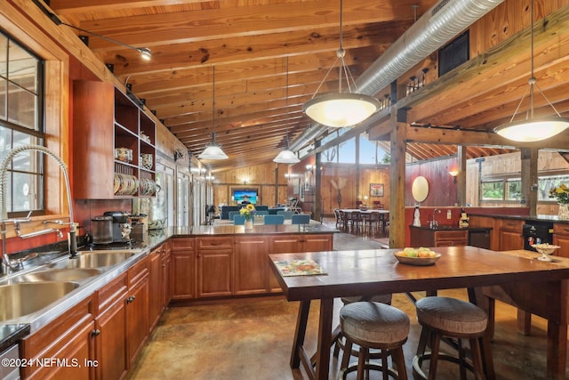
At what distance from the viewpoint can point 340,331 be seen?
187 cm

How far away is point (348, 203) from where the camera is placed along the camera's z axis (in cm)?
1346

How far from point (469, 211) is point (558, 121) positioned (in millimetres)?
3873

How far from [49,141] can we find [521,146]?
7.20 m

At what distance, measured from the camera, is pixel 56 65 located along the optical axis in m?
2.03

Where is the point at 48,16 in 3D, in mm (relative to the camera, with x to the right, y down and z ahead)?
(-1629, -1197, 1892)

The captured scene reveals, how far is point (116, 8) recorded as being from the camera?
2020mm

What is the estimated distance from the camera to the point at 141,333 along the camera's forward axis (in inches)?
85.7

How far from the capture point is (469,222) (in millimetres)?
5203

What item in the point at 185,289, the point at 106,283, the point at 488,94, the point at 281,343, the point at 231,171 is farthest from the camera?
the point at 231,171

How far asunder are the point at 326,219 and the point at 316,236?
30.7 ft

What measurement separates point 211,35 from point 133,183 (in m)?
1.61

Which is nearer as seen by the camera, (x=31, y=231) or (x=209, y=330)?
(x=31, y=231)

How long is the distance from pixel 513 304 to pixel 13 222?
366 cm

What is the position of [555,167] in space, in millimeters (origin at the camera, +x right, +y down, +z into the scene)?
(8035, -660, 8133)

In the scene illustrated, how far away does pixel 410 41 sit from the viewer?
2455 mm

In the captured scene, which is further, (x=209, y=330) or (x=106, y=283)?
(x=209, y=330)

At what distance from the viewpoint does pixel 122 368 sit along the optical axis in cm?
181

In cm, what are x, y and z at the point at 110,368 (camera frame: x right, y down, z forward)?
(-104, 107, 164)

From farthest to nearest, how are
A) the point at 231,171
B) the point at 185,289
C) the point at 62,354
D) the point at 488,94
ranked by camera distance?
the point at 231,171, the point at 488,94, the point at 185,289, the point at 62,354

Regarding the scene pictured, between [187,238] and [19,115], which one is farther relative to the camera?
[187,238]

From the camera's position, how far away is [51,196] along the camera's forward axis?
2045 millimetres

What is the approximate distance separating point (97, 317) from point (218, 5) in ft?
8.09
